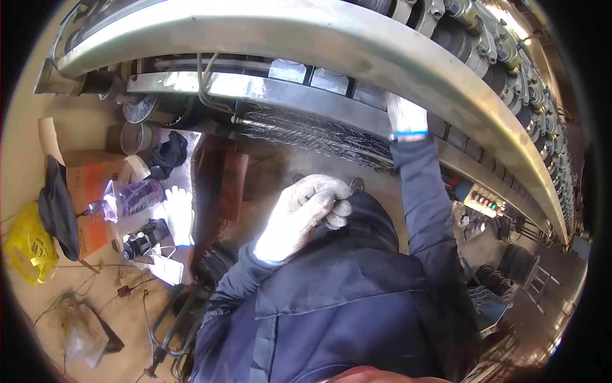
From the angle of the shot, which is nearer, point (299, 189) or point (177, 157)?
point (299, 189)

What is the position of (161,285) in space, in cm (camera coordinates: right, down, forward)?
(-121.5, 82.8, 128.6)

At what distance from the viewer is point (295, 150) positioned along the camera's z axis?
4.360 ft

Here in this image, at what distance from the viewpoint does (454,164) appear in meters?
0.363

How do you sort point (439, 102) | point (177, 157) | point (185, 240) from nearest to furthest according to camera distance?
1. point (439, 102)
2. point (177, 157)
3. point (185, 240)

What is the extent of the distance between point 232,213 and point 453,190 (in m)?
1.063

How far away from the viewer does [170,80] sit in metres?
0.312

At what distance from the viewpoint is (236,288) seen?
0.320m

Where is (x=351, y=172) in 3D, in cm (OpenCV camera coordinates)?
(38.6, -14.0, 136.1)

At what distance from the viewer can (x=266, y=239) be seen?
0.279 m

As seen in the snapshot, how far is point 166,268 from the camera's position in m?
0.697

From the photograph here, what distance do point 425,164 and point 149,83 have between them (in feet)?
1.922

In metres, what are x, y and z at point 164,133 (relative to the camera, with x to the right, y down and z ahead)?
(-0.518, -0.226, 0.608)

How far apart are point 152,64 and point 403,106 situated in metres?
0.569

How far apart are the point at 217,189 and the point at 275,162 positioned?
45.9 cm

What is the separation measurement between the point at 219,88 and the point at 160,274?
2.846 feet

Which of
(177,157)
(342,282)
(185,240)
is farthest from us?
(185,240)

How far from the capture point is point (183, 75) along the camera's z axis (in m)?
0.308

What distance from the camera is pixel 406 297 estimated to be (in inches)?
7.43

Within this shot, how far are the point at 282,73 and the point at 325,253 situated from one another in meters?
0.322

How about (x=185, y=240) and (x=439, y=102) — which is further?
(x=185, y=240)

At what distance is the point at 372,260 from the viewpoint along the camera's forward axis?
0.259 metres
